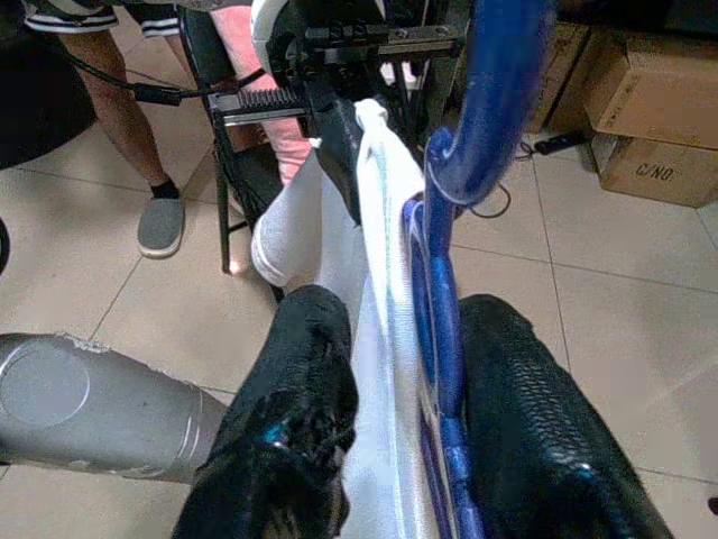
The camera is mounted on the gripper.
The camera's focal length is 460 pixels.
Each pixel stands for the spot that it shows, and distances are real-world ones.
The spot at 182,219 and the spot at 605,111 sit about 123.0 cm from each other.
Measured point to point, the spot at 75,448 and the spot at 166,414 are 7.5 cm apart.
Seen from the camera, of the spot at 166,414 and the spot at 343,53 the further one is the spot at 166,414.
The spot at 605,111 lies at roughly 127.8 cm from the camera.
